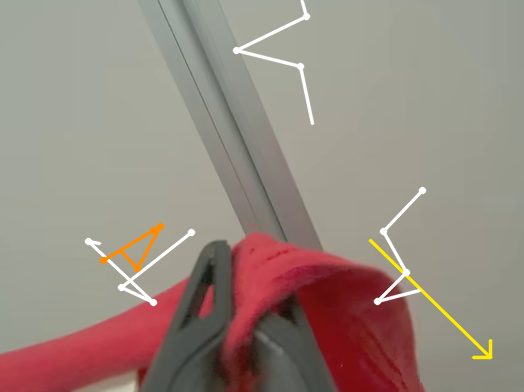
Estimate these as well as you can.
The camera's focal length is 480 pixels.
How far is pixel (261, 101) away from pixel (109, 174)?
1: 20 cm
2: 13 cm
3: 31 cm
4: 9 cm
1: 20 cm
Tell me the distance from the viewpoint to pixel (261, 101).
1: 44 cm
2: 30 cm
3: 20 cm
1: 44 cm
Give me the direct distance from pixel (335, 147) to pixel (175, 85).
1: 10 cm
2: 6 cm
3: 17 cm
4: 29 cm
3: 17 cm
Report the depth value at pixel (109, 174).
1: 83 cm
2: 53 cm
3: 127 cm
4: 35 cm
2: 53 cm
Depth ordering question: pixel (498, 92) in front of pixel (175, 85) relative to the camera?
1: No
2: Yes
2: Yes
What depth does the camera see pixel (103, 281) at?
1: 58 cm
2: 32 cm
1: 58 cm
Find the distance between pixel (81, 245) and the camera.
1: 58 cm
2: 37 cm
1: 58 cm
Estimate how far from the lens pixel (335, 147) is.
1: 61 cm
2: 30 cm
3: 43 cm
3: 43 cm
